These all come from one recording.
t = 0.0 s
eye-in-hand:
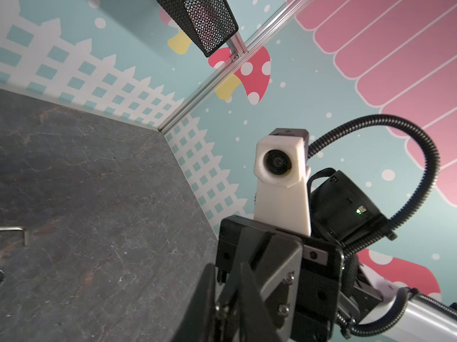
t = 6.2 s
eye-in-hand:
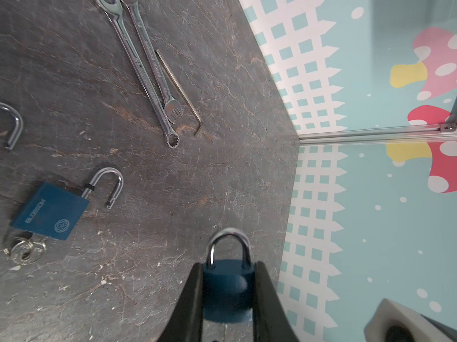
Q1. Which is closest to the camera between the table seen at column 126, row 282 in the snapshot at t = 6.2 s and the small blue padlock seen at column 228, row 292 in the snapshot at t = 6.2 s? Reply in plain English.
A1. Measured from the camera, the closer of the table seen at column 126, row 282 in the snapshot at t = 6.2 s and the small blue padlock seen at column 228, row 292 in the snapshot at t = 6.2 s is the small blue padlock.

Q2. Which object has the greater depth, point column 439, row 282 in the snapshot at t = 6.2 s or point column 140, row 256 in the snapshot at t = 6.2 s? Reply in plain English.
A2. Ranking point column 439, row 282 in the snapshot at t = 6.2 s and point column 140, row 256 in the snapshot at t = 6.2 s by depth, the farther comes out as point column 439, row 282 in the snapshot at t = 6.2 s.

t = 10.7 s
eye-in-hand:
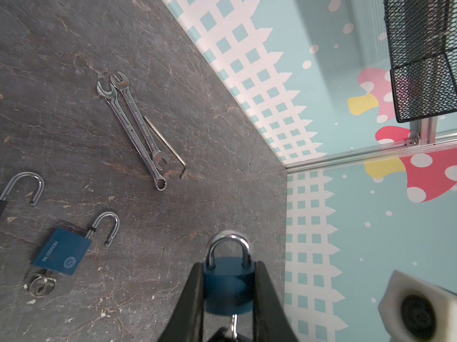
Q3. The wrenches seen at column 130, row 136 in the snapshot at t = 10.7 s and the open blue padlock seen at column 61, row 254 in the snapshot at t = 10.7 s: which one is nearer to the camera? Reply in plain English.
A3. For the wrenches seen at column 130, row 136 in the snapshot at t = 10.7 s versus the open blue padlock seen at column 61, row 254 in the snapshot at t = 10.7 s, closer to the camera is the open blue padlock.

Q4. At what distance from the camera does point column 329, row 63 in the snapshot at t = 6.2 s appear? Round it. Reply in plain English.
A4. The depth of point column 329, row 63 in the snapshot at t = 6.2 s is 50cm.

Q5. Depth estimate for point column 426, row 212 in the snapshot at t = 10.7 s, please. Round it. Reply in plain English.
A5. From where the picture was taken, point column 426, row 212 in the snapshot at t = 10.7 s is about 54cm away.

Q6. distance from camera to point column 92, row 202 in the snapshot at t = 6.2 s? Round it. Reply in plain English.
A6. The distance from the camera to point column 92, row 202 in the snapshot at t = 6.2 s is 19cm.

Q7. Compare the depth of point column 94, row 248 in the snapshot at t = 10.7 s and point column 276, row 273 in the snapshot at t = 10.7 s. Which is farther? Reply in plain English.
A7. Of the two, point column 94, row 248 in the snapshot at t = 10.7 s and point column 276, row 273 in the snapshot at t = 10.7 s, the farther is point column 276, row 273 in the snapshot at t = 10.7 s.

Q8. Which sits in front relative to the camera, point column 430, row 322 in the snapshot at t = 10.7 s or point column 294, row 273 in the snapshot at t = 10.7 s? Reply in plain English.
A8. Of point column 430, row 322 in the snapshot at t = 10.7 s and point column 294, row 273 in the snapshot at t = 10.7 s, the shallower in depth is point column 430, row 322 in the snapshot at t = 10.7 s.

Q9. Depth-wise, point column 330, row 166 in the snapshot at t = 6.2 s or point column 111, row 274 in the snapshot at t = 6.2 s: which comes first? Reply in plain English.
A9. Of point column 330, row 166 in the snapshot at t = 6.2 s and point column 111, row 274 in the snapshot at t = 6.2 s, the shallower in depth is point column 111, row 274 in the snapshot at t = 6.2 s.

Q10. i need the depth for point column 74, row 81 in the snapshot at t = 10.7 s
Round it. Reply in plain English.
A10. Point column 74, row 81 in the snapshot at t = 10.7 s is at a depth of 24cm.

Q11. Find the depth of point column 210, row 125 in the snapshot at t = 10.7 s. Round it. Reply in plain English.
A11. The camera is separated from point column 210, row 125 in the snapshot at t = 10.7 s by 44cm.

